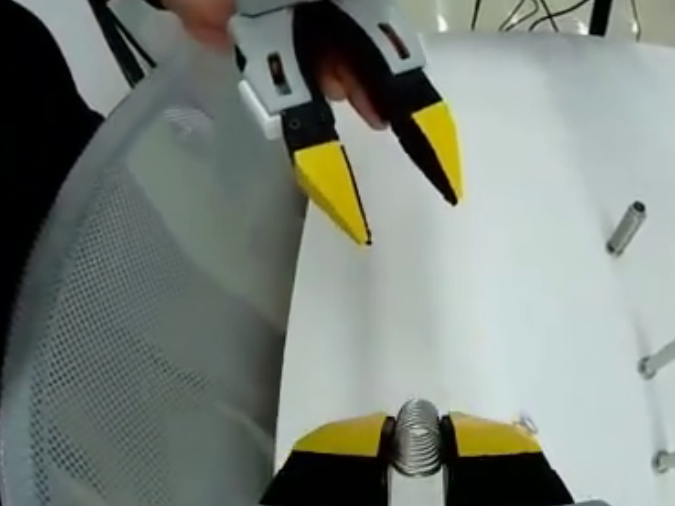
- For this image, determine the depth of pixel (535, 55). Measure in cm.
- Estimated at 43.2 cm.
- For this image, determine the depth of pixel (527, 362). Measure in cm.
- Estimated at 23.5 cm.
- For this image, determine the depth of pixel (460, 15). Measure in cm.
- Estimated at 197.2 cm.
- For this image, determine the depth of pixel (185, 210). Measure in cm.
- Estimated at 30.4 cm.
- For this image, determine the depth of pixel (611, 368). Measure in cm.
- Estimated at 21.3 cm.
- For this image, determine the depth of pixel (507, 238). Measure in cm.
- Estimated at 29.1 cm.
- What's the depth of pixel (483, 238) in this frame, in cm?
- Looks like 29.7 cm.
